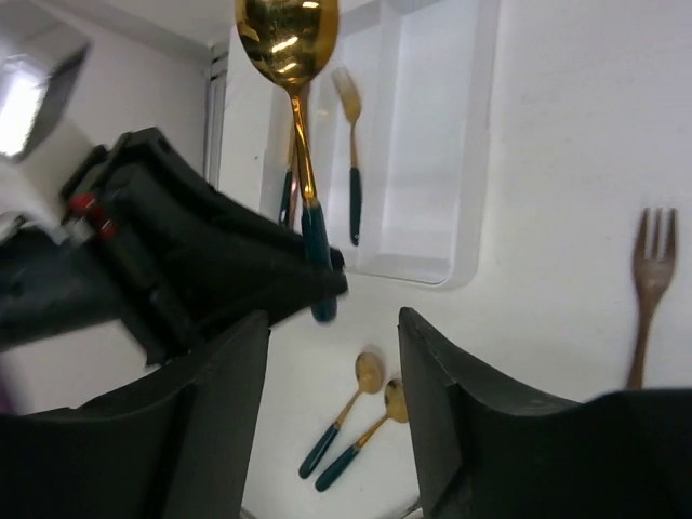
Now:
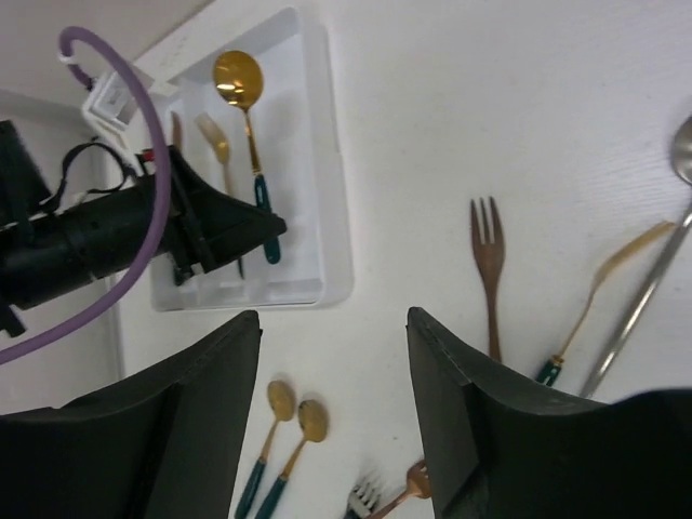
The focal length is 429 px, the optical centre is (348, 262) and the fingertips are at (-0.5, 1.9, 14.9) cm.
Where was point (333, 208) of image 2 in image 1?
[476, 189]
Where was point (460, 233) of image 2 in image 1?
[621, 241]
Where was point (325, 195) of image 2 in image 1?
[471, 174]
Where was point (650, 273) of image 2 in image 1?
out of view
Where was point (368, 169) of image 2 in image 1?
[521, 154]
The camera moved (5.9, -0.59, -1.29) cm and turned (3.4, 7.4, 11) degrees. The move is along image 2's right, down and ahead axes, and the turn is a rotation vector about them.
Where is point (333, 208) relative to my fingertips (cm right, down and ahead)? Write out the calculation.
Match in image 1: (476, 189)
Lens distortion: small
Without the rotation = (476, 189) rotated by (-3.4, -7.4, -11) degrees = (404, 199)
Parallax in x = 404 − 333 = 71 px
Pixels from centre = 404 − 348 = 56 px
Depth = (focal length × move right − pixels from centre × move ahead) / parallax = (429 × 5.9 − 56 × (-1.29)) / 71 = (2531.1 − (-72.24)) / 71 = 2603.34 / 71 = 36.7 cm
Right of the camera = (x − centre x) × depth / focal length = (333 − 348) × 36.7 / 429 = -1.3 cm
Down from the camera = (y − centre y) × depth / focal length = (208 − 262) × 36.7 / 429 = -4.6 cm
From the fingertips = (right, down, depth) − fingertips = (-1.3, -4.6, 36.7) − (-0.5, 1.9, 14.9) = (-0.8, -6.5, 21.8) cm
If I closed now, would that point be between the fingertips? no
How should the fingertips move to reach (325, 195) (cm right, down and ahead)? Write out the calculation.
Match in image 1: (471, 174)
Lens distortion: small
Without the rotation = (471, 174) rotated by (-3.4, -7.4, -11) degrees = (396, 186)
Parallax in x = 396 − 325 = 71 px
Pixels from centre = 396 − 348 = 48 px
Depth = (focal length × move right − pixels from centre × move ahead) / parallax = (429 × 5.9 − 48 × (-1.29)) / 71 = (2531.1 − (-61.92)) / 71 = 2593.02 / 71 = 36.5 cm
Right of the camera = (x − centre x) × depth / focal length = (325 − 348) × 36.5 / 429 = -2.0 cm
Down from the camera = (y − centre y) × depth / focal length = (195 − 262) × 36.5 / 429 = -5.7 cm
From the fingertips = (right, down, depth) − fingertips = (-2.0, -5.7, 36.5) − (-0.5, 1.9, 14.9) = (-1.5, -7.6, 21.6) cm
If I closed now, would that point be between the fingertips? no
